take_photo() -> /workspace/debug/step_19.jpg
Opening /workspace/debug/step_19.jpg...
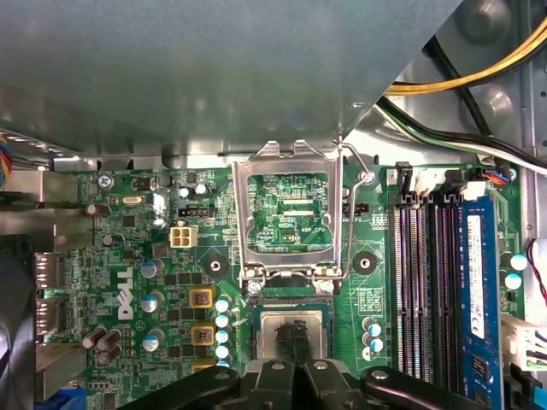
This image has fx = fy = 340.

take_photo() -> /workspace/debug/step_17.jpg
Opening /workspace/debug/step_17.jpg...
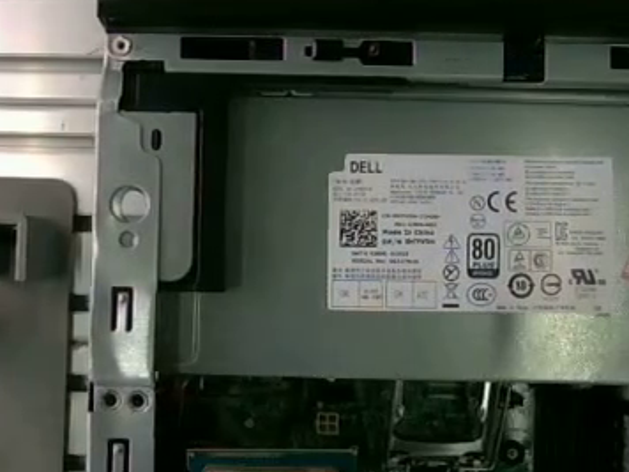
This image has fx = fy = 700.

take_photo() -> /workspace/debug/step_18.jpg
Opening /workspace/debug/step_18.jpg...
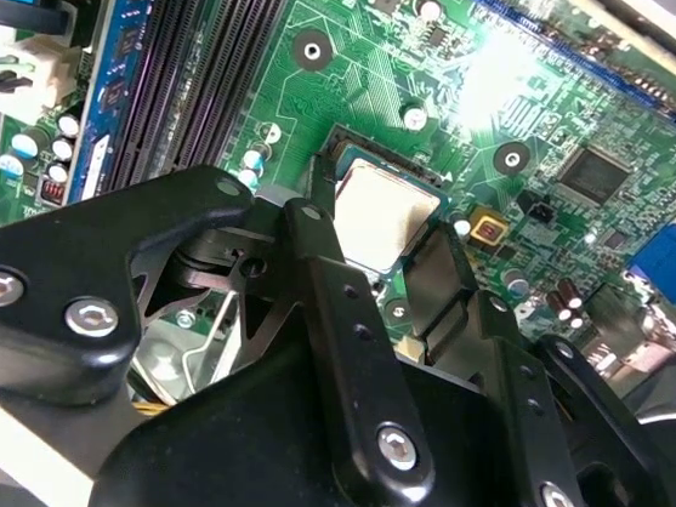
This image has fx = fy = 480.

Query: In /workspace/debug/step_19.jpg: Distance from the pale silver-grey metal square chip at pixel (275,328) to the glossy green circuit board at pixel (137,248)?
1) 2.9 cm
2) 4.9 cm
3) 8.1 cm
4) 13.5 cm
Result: 3)
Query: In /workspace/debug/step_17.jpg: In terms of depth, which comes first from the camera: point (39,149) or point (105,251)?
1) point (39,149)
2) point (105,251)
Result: 2)
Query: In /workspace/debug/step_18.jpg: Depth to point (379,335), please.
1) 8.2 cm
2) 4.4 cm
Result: 1)
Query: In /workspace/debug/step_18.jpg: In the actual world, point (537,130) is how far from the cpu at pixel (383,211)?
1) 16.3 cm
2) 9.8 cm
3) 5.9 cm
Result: 3)
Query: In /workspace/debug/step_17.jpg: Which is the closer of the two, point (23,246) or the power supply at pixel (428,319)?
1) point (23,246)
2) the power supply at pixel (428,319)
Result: 2)
